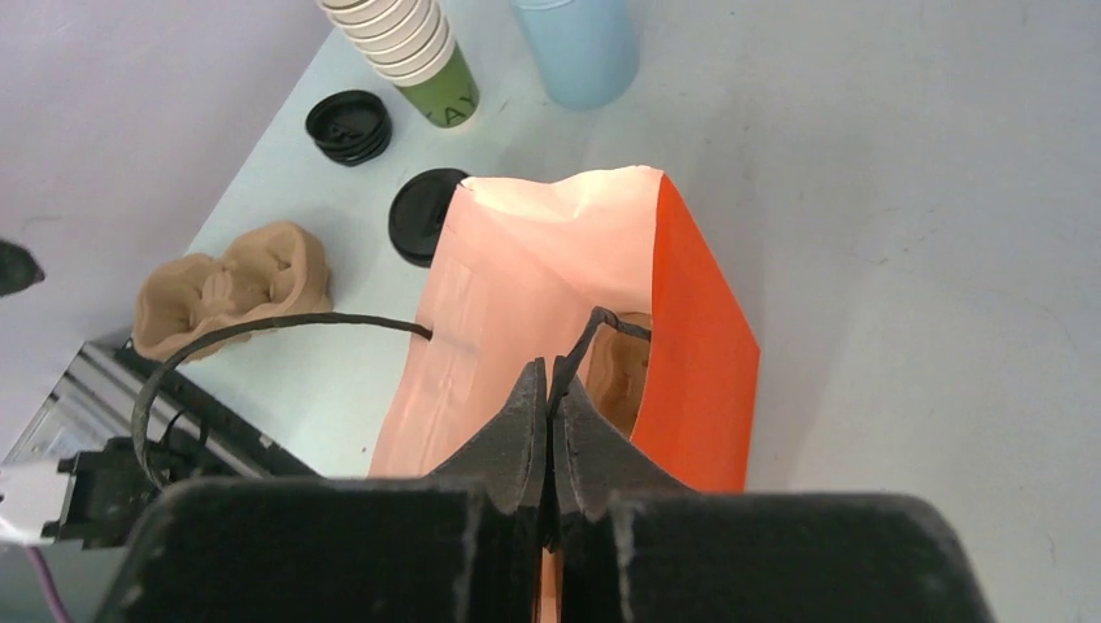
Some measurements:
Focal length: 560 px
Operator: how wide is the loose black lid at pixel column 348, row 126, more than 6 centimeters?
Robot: Yes.
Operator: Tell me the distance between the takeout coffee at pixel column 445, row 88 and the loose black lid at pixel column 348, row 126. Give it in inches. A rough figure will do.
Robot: About 6 inches.
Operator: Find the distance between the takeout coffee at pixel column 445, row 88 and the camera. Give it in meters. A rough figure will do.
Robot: About 0.57 meters.
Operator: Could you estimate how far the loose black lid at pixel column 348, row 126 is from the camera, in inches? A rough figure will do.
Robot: About 26 inches.
